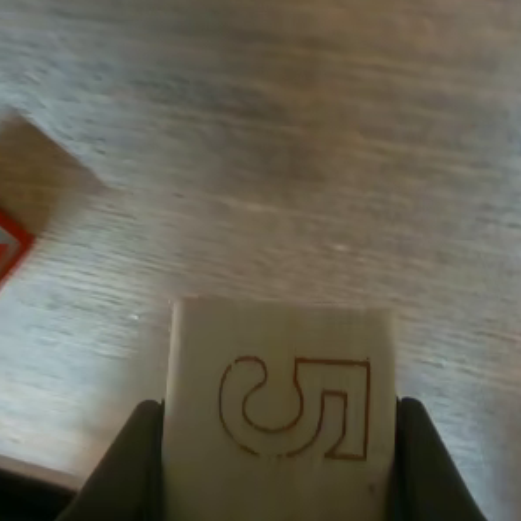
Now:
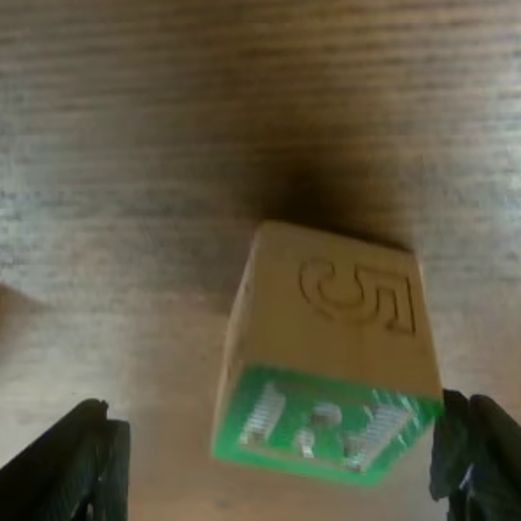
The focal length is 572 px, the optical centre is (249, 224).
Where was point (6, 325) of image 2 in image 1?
[66, 201]
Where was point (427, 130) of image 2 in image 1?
[509, 74]
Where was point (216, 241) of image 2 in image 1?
[284, 151]
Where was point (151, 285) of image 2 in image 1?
[212, 185]
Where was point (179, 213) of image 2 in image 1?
[257, 115]
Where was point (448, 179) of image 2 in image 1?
[517, 129]
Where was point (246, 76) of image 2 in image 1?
out of view
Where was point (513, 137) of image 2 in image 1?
out of view
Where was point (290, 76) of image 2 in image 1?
out of view
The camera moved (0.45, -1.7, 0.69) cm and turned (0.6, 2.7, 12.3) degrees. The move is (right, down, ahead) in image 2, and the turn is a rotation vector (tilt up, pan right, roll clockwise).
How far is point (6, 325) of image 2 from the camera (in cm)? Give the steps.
Match in image 1: (66, 201)
Lens distortion: small
With the camera's turn undone = (66, 201) rotated by (-0.6, -2.7, -12.3) degrees = (36, 250)
Disparity in y = 250 - 325 = -75 px
Pixels from centre = 250 - 224 = 26 px
Depth = (focal length * move down - pixels from centre * move ahead) / disparity = (572 * (-1.7) - 26 * 0.69) / (-75) = (-972.4 - 17.94) / (-75) = -990.34 / (-75) = 13.2 cm
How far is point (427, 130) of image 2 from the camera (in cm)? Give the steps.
Match in image 1: (509, 74)
Lens distortion: small
With the camera's turn undone = (509, 74) rotated by (-0.6, -2.7, -12.3) degrees = (440, 35)
Disparity in y = 35 - 130 = -95 px
Pixels from centre = 35 - 224 = -189 px
Depth = (focal length * move down - pixels from centre * move ahead) / disparity = (572 * (-1.7) - (-189) * 0.69) / (-95) = (-972.4 - (-130.41)) / (-95) = -841.99 / (-95) = 8.9 cm
